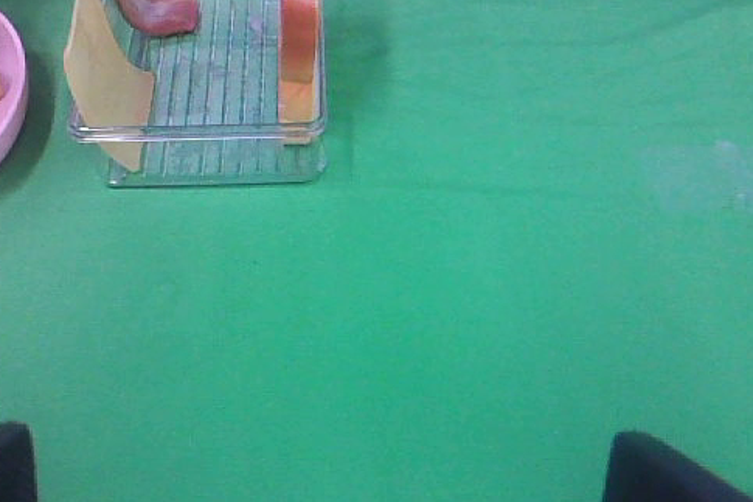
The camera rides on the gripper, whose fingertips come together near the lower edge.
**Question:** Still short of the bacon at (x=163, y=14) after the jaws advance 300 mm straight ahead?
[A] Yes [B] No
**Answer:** [A]

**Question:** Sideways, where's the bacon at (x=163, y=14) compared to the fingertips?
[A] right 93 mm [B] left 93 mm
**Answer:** [B]

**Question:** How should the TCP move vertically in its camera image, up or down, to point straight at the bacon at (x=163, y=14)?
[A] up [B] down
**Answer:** [A]

